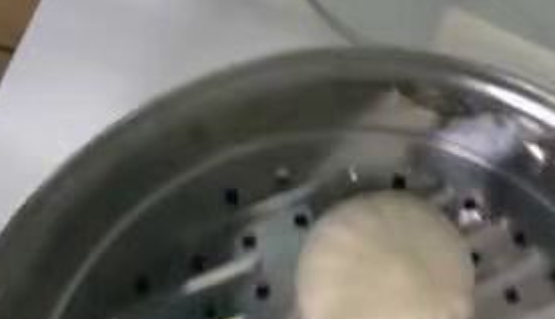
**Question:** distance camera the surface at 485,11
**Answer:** It's roughly 0.495 m from the lens.

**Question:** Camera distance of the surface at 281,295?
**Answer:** Somewhere near 0.289 m.

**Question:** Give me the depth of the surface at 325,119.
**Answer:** It's about 0.279 m away.

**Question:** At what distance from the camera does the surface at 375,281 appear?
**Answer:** 0.252 m from the camera.

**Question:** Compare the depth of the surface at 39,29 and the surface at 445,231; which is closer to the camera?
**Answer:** The closer one is the surface at 445,231.

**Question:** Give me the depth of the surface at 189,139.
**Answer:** Close to 0.265 m.

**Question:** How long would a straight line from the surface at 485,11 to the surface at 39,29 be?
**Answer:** Just about 0.321 m.

